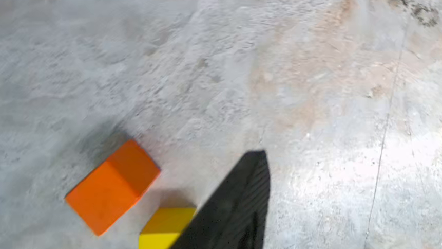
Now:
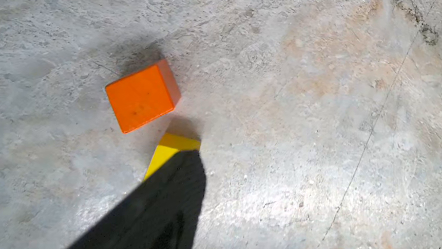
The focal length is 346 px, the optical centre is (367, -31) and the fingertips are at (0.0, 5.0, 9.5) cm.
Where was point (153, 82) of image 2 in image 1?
[108, 178]
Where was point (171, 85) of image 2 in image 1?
[143, 166]
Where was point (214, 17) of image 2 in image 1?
[167, 81]
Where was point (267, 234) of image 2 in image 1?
out of view
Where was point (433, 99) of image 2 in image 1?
out of view
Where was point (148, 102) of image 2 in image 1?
[111, 198]
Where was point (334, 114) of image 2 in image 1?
[333, 140]
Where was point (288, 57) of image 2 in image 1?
[261, 96]
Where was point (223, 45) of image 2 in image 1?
[186, 106]
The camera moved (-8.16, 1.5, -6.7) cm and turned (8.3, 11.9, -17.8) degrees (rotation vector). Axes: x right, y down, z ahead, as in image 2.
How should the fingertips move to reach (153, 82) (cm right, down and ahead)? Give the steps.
Same point in image 1: (108, 178)
Lens distortion: small
With the camera's turn undone = (108, 178) rotated by (-8.3, -11.9, 17.8) degrees = (-153, 178)
Disparity in x = -153 - 153 = -306 px
Pixels from centre = -153 - 367 = -520 px
Depth = (focal length · move right - pixels from centre · move ahead) / disparity = (346 · (-8.16) - (-520) · (-6.7)) / (-306) = (-2823.36 - 3484) / (-306) = -6307.36 / (-306) = 20.6 cm
Right of the camera ≈ -12.7 cm
Down from the camera ≈ 6.2 cm
From the fingertips = (right, down, depth) - fingertips = (-12.7, 6.2, 20.6) - (0.0, 5.0, 9.5) = (-12.7, 1.2, 11.1) cm
Between the fingers? no
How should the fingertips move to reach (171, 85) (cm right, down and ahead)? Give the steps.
Same point in image 1: (143, 166)
Lens distortion: small
With the camera's turn undone = (143, 166) rotated by (-8.3, -11.9, 17.8) degrees = (-88, 171)
Disparity in x = -88 - 171 = -259 px
Pixels from centre = -88 - 367 = -455 px
Depth = (focal length · move right - pixels from centre · move ahead) / disparity = (346 · (-8.16) - (-455) · (-6.7)) / (-259) = (-2823.36 - 3048.5) / (-259) = -5871.86 / (-259) = 22.7 cm
Right of the camera ≈ -12.9 cm
Down from the camera ≈ 7.1 cm
From the fingertips = (right, down, depth) - fingertips = (-12.9, 7.1, 22.7) - (0.0, 5.0, 9.5) = (-12.9, 2.1, 13.2) cm
Between the fingers? no
